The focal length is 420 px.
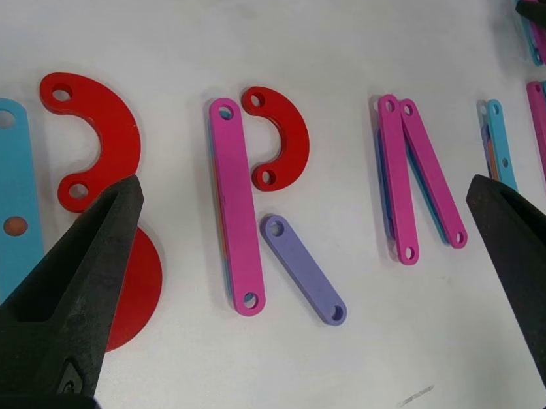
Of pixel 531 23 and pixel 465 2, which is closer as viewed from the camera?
pixel 465 2

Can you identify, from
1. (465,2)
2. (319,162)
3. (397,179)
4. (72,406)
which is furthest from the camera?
(465,2)

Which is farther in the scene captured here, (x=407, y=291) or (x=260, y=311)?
(x=407, y=291)

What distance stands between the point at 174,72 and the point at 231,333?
0.161 metres

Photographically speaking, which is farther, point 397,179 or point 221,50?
point 397,179

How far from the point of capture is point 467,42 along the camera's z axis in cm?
40.1

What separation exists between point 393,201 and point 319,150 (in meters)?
0.070

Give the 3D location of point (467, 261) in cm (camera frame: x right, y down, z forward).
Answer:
(16.9, 4.9, 36.3)

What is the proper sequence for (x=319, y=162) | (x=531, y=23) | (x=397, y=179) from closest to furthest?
(x=319, y=162)
(x=397, y=179)
(x=531, y=23)

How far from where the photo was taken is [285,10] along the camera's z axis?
0.300 metres

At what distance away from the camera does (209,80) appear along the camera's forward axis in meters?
0.264

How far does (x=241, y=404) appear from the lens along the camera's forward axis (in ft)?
0.814

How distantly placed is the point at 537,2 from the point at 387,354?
37.6cm

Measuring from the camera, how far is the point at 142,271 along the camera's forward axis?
224mm

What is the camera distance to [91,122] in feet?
0.725

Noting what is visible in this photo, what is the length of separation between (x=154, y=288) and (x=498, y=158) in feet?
1.073

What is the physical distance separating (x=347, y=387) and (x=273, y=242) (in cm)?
11.5

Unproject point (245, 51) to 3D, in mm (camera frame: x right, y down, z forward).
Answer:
(-18, -102, 280)

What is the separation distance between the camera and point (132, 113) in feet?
0.782

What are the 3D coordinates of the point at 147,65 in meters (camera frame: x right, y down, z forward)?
(-0.074, -0.081, 0.246)

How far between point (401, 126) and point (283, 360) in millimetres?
199

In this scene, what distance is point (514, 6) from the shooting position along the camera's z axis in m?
0.449

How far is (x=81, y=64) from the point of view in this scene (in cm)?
22.8
